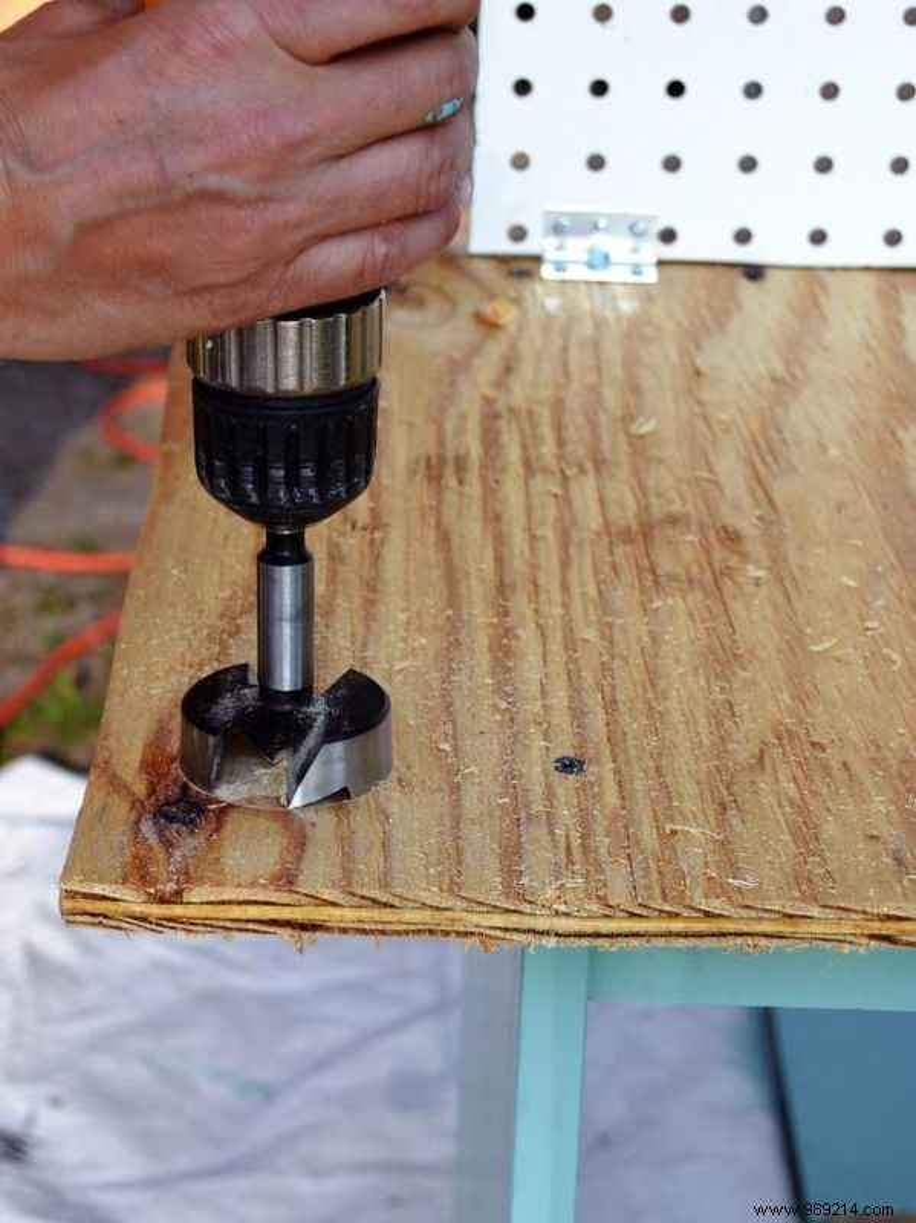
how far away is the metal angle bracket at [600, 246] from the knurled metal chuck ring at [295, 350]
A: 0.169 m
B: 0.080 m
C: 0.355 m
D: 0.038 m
C
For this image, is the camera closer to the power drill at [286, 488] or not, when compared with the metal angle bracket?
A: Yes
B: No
A
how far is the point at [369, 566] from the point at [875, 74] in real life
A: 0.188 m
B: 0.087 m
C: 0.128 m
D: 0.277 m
D
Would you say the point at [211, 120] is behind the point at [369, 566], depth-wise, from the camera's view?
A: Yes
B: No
B
